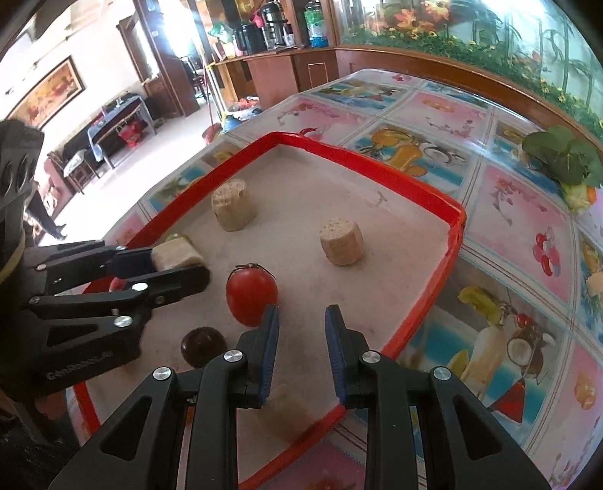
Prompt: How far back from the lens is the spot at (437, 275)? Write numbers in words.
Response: One hundred seven millimetres

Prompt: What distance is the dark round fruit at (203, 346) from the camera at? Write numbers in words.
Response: One hundred twelve millimetres

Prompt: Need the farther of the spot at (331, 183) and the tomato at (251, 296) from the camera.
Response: The spot at (331, 183)

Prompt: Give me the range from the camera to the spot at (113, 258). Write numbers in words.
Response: One hundred twenty-one millimetres

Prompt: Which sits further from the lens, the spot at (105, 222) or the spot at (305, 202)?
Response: The spot at (105, 222)

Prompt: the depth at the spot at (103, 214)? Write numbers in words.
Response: One thousand seven hundred ninety-six millimetres

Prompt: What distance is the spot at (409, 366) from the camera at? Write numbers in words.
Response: One hundred nine millimetres

